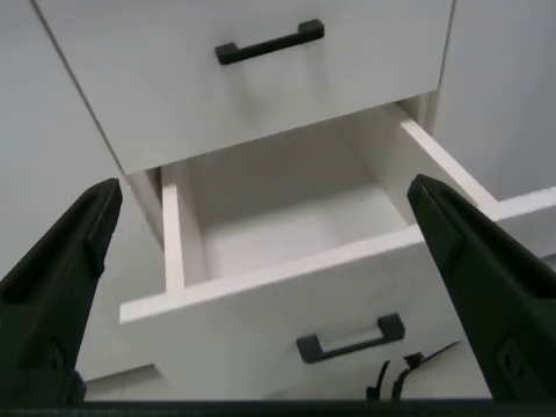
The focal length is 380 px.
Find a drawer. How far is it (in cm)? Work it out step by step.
Pixel: (181, 105)
Edge pixels: (81, 86), (437, 86)
Size in the image = 437 − 81 = 356 px
True size ≈ 38.7 cm
Depth = focal length × true size / size in the image = 380 × 38.7 / 356 = 41.3 cm
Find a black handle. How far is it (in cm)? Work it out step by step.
Pixel: (231, 53)
Edge pixels: (216, 57), (324, 27)
Size in the image = √((324 − 216)² + (57 − 27)²) = 112 px
True size ≈ 10.3 cm
Depth = focal length × true size / size in the image = 380 × 10.3 / 112 = 34.9 cm
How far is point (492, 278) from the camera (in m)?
0.091
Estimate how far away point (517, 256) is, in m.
0.093
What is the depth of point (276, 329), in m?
0.350
